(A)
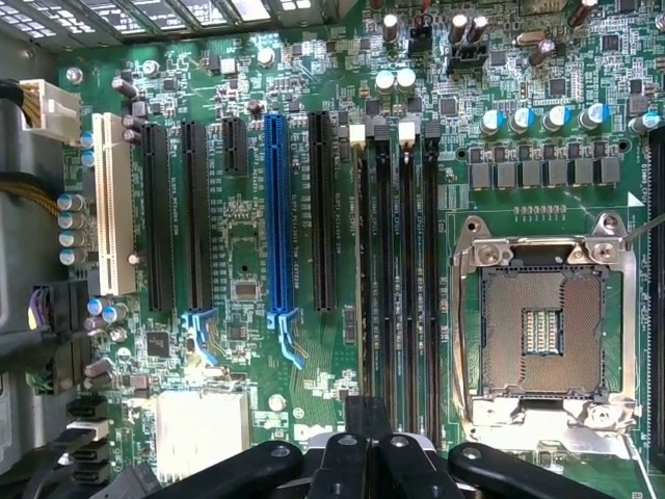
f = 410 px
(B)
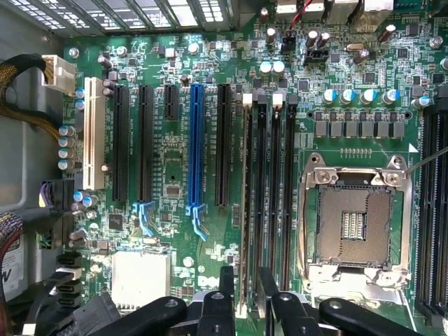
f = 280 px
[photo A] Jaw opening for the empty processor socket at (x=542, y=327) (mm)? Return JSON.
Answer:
{"answer_mm": 49}
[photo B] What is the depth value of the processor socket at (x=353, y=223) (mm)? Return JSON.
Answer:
{"answer_mm": 199}
